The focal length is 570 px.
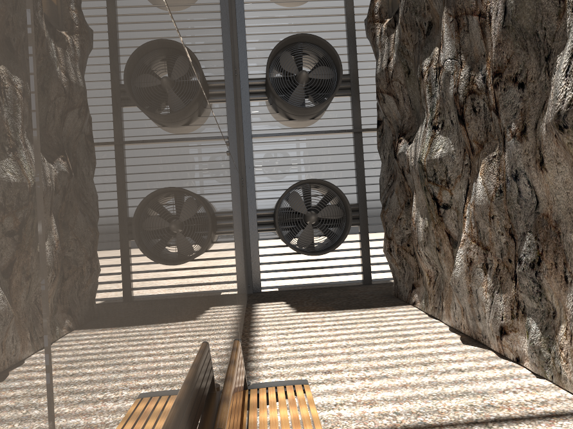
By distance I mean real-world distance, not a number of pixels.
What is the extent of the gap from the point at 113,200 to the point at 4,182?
0.55m

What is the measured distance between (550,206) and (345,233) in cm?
688

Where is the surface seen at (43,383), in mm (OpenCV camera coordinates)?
(-351, 244, 835)

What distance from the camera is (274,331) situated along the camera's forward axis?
8.39 m

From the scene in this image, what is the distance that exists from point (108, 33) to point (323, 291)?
11.5m

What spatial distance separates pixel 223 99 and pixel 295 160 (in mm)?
6819

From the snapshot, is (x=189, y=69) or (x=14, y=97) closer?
(x=14, y=97)

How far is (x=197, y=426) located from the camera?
2504mm

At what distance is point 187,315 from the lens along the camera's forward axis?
7.91 ft

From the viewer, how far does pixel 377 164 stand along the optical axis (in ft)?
43.9

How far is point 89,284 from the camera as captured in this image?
42.4 inches

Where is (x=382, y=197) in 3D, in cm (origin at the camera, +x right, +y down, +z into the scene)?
(188, -33, 1109)

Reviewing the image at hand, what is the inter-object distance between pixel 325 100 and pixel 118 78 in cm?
1184

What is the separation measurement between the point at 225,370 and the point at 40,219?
12.0 feet

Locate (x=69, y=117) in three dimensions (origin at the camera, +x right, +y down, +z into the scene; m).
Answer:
(-0.39, -0.17, 1.02)

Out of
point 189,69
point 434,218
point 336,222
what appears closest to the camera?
point 189,69

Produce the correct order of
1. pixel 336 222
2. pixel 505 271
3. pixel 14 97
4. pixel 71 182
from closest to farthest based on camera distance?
pixel 14 97 < pixel 71 182 < pixel 505 271 < pixel 336 222

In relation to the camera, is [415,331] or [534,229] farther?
[415,331]

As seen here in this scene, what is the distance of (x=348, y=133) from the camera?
1322 cm

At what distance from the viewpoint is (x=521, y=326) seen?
5.72 meters

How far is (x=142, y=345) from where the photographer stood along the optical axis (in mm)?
1507

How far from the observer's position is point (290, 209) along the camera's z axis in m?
12.1

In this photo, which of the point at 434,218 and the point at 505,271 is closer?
the point at 505,271
